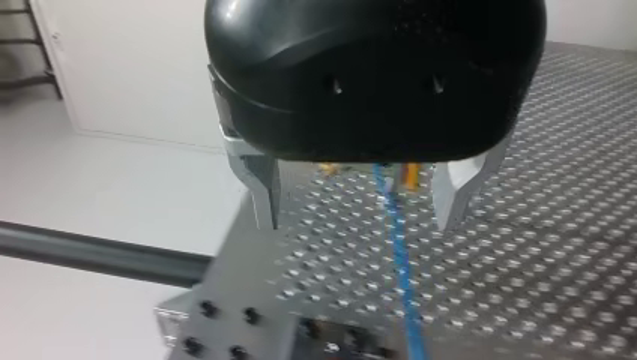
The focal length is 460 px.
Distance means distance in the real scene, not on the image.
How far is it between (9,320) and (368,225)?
1159 mm

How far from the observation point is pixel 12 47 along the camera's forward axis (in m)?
1.815

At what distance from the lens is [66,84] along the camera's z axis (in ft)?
5.362

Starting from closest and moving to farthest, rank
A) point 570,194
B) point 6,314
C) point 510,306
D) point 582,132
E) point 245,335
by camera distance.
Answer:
point 245,335 < point 510,306 < point 570,194 < point 582,132 < point 6,314

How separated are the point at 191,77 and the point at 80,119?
52.4 cm

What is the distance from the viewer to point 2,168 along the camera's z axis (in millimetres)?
1571

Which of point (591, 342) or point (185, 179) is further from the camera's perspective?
point (185, 179)

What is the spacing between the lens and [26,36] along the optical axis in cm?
176.2

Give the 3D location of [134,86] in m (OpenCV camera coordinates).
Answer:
(-0.654, -0.374, 1.584)

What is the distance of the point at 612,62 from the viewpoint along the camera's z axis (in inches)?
29.01

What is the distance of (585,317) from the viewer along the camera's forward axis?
33.1cm

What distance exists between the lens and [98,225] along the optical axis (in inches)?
54.28

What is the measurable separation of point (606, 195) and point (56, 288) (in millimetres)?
1290

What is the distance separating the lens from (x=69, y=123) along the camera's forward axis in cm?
181.2

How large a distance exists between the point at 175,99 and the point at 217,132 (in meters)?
0.179

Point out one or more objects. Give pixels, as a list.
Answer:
- cable [398, 255]

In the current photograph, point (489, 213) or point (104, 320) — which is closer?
point (489, 213)

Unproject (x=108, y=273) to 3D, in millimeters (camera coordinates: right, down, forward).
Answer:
(-187, 69, 399)
